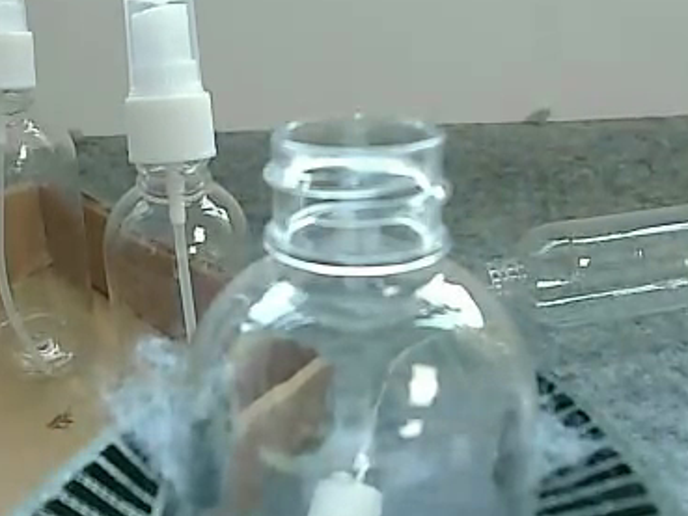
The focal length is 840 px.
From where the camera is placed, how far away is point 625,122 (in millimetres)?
524

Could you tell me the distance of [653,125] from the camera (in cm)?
52.2

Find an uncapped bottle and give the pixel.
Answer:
(355, 436)

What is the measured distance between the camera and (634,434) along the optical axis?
11.74 inches

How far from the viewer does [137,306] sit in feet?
0.77

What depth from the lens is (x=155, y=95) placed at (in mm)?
211

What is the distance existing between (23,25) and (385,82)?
0.25 m

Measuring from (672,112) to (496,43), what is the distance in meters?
0.12

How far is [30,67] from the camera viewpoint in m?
0.25

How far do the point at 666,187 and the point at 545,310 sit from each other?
14.2 cm

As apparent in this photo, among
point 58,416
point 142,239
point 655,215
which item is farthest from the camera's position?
point 655,215

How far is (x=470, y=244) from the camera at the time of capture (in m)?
0.40

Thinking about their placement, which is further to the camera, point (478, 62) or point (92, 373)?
point (478, 62)

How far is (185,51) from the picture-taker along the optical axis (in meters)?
0.21

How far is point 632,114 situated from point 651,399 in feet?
0.80

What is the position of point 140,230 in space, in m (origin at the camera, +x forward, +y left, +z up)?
(0.222, 0.055, 0.008)

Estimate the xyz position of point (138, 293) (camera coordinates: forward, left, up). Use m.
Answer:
(0.231, 0.057, -0.010)

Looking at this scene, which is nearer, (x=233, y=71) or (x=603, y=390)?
(x=603, y=390)
